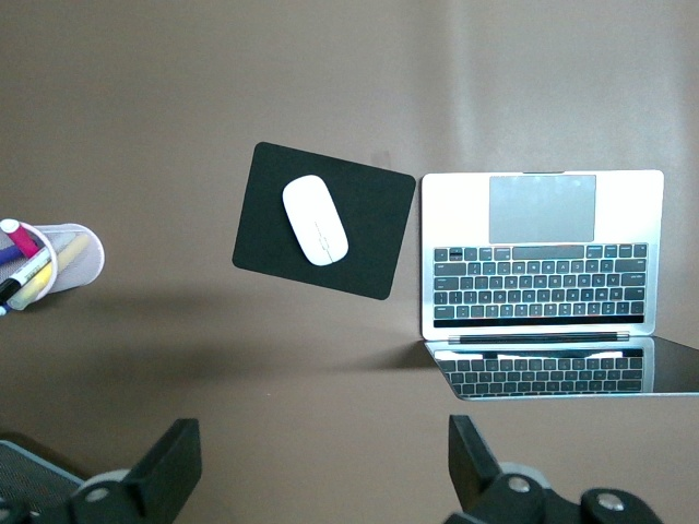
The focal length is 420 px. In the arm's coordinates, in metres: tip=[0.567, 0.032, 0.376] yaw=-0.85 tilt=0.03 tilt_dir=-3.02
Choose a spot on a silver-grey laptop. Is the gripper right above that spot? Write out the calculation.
Silver-grey laptop: at (540, 261)
Spot straight below the gripper: (350, 281)
Offset right in the picture ≈ 0.241 m
Offset up in the picture ≈ 0.023 m
Picture right, in the arm's axes = (cos(yaw), sin(yaw)) = (cos(-0.85), sin(-0.85)) = (0.660, -0.751)
Picture up, in the arm's axes = (-sin(yaw), cos(yaw)) = (0.751, 0.660)
Move = offset right × picture right + offset up × picture up = 0.241 × (0.660, -0.751) + 0.023 × (0.751, 0.660) = (0.176, -0.166) m
Target = tip + move = (0.567, 0.032) + (0.176, -0.166) = (0.743, -0.134) m
Distance to move = √(0.176² + (-0.166)²) = 0.242 m
Lined up (within 0.02 m)? 0.242 ≥ 0.02, so no
